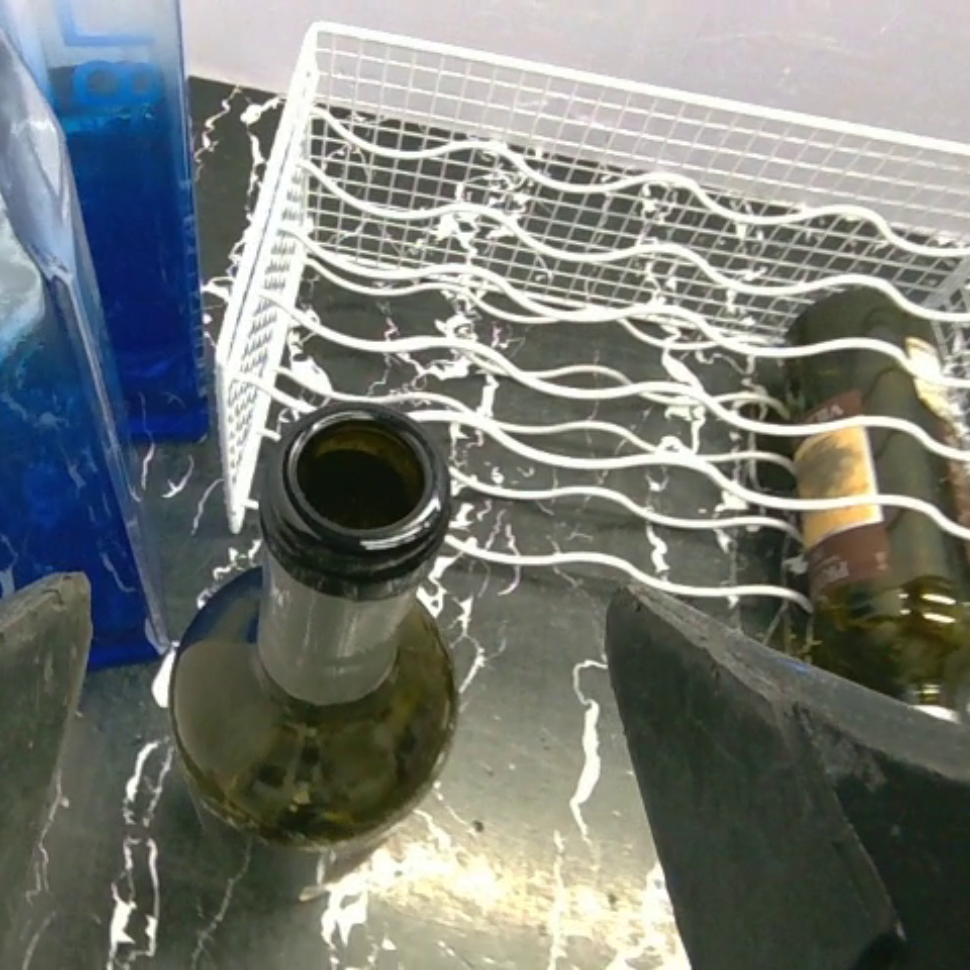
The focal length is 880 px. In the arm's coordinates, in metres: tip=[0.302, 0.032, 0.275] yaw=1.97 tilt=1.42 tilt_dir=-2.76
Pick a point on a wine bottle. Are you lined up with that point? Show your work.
Wine bottle: at (312, 671)
Spot straight below the gripper: (344, 597)
Offset right in the picture ≈ -0.004 m
Offset up in the picture ≈ -0.006 m
Picture right, in the arm's axes = (cos(yaw), sin(yaw)) = (cos(1.97), sin(1.97)) = (-0.389, 0.921)
Picture up, in the arm's axes = (-sin(yaw), cos(yaw)) = (-0.921, -0.389)
Move = offset right × picture right + offset up × picture up = -0.004 × (-0.389, 0.921) + (-0.006) × (-0.921, -0.389) = (0.007, -0.001) m
New position = tip + move = (0.302, 0.032) + (0.007, -0.001) = (0.309, 0.031) m
Distance to move = √(0.007² + (-0.001)²) = 0.007 m
Lined up (within 0.02 m)? 0.007 < 0.02, so yes
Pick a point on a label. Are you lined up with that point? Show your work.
Label: at (847, 544)
Spot straight below the gripper: (344, 597)
Offset right in the picture ≈ 0.252 m
Offset up in the picture ≈ 0.125 m
Picture right, in the arm's axes = (cos(yaw), sin(yaw)) = (cos(1.97), sin(1.97)) = (-0.389, 0.921)
Picture up, in the arm's axes = (-sin(yaw), cos(yaw)) = (-0.921, -0.389)
Move = offset right × picture right + offset up × picture up = 0.252 × (-0.389, 0.921) + 0.125 × (-0.921, -0.389) = (-0.213, 0.183) m
New position = tip + move = (0.302, 0.032) + (-0.213, 0.183) = (0.089, 0.215) m
Distance to move = √((-0.213)² + 0.183²) = 0.281 m
Lined up (within 0.02 m)? 0.281 ≥ 0.02, so no
